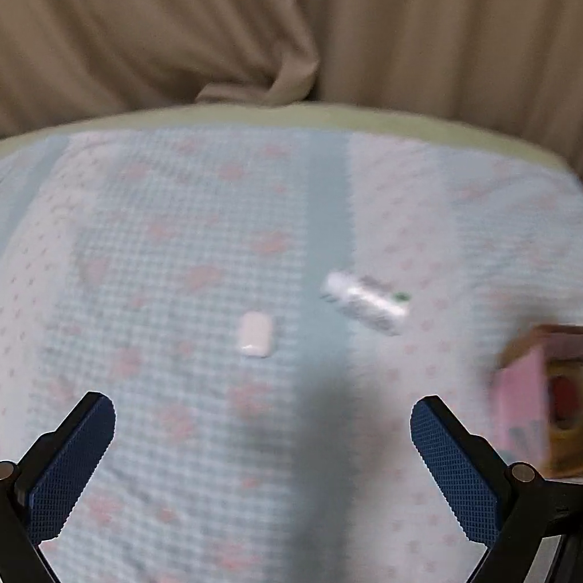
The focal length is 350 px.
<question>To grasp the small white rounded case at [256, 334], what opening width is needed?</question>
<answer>It measures about 4.5 cm.</answer>
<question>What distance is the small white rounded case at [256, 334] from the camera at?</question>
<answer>44.4 cm.</answer>
